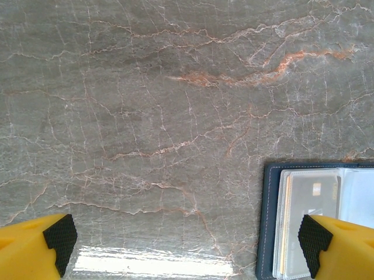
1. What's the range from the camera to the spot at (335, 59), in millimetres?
about 205 millimetres
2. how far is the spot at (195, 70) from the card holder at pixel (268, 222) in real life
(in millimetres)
about 139 millimetres
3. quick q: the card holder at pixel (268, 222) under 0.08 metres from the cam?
no
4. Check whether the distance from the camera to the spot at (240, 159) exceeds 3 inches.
yes
